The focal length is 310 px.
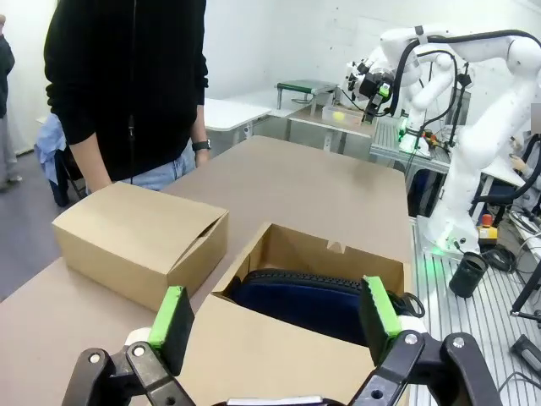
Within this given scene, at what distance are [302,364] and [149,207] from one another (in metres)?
0.33

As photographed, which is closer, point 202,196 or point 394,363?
point 394,363

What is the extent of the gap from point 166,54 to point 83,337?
2.023ft

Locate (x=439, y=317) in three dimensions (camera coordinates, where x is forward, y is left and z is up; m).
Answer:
(0.622, -0.405, -0.263)

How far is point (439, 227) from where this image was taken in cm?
86.3

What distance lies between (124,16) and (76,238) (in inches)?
18.09

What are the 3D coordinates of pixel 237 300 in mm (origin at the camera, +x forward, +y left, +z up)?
(374, 41, -118)

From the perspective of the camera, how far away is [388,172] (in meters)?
1.00

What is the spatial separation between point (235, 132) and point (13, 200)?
179.4 cm

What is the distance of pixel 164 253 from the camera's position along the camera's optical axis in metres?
0.37

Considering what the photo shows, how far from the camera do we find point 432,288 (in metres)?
0.71

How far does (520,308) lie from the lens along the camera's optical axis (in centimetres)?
49.0

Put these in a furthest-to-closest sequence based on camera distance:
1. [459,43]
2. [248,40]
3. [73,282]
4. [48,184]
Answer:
[248,40], [48,184], [459,43], [73,282]

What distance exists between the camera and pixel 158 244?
387 millimetres

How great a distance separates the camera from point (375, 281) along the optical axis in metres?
0.13

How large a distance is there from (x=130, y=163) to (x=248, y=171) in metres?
0.32

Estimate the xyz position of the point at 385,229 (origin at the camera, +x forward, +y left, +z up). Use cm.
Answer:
(68.1, -26.8, -5.2)

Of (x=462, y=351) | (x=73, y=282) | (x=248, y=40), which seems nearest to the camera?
(x=462, y=351)

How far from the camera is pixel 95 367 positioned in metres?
0.08

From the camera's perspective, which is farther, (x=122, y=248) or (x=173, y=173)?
(x=173, y=173)

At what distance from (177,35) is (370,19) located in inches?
111.95

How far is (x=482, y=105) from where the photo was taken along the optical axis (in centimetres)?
281.4

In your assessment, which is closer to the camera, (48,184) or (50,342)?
(50,342)
